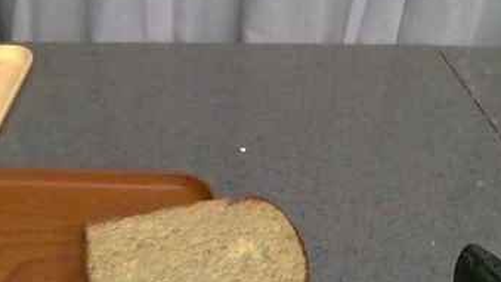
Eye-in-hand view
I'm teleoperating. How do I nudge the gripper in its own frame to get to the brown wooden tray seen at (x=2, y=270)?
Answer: Left 124mm, down 229mm, forward 236mm
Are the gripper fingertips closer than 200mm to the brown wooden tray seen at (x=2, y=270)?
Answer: No
